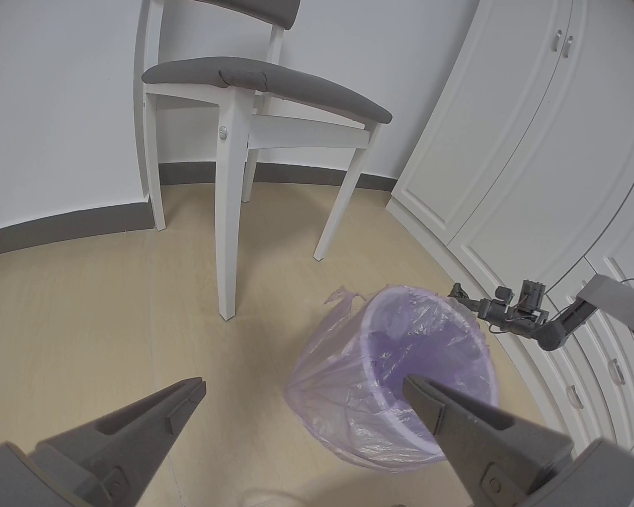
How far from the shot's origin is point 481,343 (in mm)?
271

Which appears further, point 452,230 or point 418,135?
point 418,135

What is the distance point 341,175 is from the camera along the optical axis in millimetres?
1135

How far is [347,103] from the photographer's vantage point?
0.26 meters

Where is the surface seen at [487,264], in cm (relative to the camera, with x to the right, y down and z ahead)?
(65.6, 2.8, 71.3)

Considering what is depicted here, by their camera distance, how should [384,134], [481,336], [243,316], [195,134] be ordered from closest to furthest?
[481,336] → [243,316] → [195,134] → [384,134]

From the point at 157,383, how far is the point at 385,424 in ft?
1.24

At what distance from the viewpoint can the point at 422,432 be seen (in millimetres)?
153

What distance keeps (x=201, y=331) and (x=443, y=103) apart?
3.931 ft

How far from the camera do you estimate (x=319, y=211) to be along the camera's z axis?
2.945 ft

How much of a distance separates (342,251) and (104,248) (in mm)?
739

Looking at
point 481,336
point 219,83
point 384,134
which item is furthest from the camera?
point 384,134

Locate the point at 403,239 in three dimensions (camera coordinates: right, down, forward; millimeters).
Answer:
(398, -67, 963)

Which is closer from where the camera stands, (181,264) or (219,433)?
(219,433)

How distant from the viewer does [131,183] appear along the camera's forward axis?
0.43m

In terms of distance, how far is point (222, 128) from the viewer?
19.7 centimetres

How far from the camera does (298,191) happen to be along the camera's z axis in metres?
0.97

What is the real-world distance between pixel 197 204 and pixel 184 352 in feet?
1.73

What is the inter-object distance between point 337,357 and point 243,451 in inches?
10.27

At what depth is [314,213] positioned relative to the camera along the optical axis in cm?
87.1

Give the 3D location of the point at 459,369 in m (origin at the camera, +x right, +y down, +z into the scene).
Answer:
(0.221, 0.170, 0.268)

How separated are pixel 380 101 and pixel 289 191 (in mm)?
622

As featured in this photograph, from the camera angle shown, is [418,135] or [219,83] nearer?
[219,83]
